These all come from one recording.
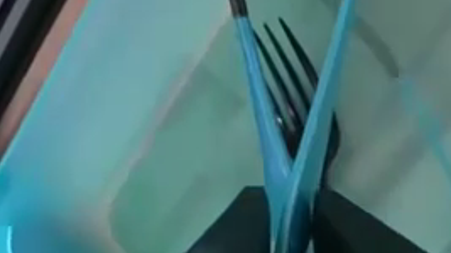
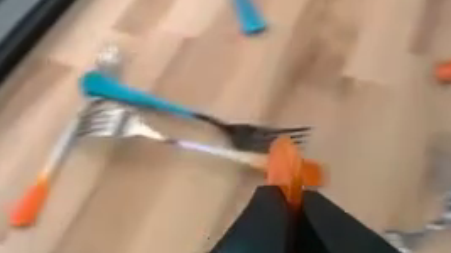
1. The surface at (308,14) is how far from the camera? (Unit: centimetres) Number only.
50
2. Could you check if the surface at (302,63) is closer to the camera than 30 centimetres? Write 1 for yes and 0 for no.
0
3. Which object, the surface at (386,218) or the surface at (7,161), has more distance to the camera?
surface at (7,161)
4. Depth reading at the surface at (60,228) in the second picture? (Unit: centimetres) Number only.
39
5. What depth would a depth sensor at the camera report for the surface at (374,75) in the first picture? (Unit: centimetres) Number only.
19
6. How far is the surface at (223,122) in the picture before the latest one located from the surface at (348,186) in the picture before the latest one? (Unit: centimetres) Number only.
5
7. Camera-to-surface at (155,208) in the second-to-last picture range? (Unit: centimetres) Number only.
22
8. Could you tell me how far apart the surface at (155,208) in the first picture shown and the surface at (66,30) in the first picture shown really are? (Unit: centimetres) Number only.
9
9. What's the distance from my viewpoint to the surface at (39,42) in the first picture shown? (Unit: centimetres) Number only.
25
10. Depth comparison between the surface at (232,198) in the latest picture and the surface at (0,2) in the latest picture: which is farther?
surface at (0,2) in the latest picture
